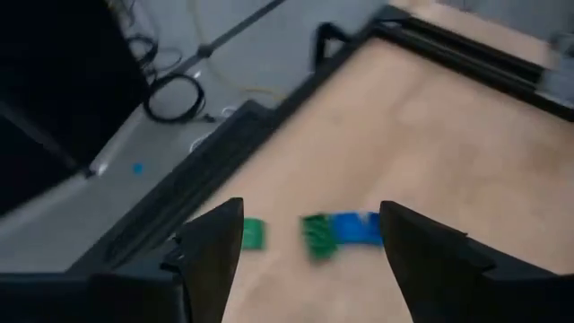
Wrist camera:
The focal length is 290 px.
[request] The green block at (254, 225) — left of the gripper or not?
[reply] Yes.
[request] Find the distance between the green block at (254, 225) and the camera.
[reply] It's about 32.8 cm away.
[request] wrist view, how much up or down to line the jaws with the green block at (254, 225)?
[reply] Nudge it 12.1 cm down.
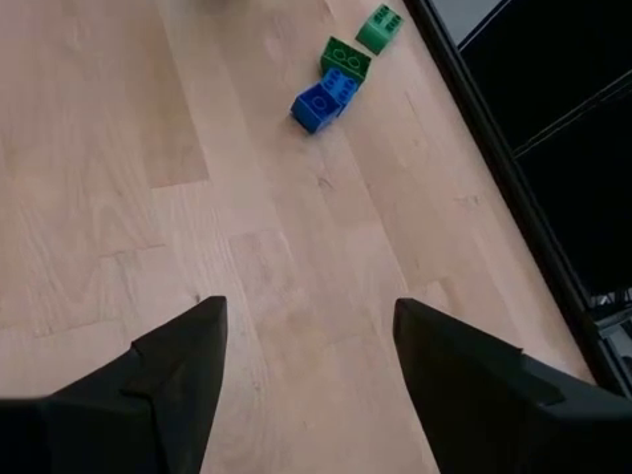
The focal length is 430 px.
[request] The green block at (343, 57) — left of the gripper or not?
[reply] No.
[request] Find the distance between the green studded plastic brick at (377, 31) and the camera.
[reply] It's about 45.3 cm away.
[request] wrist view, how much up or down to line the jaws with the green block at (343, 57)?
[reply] Nudge it 7.4 cm up.
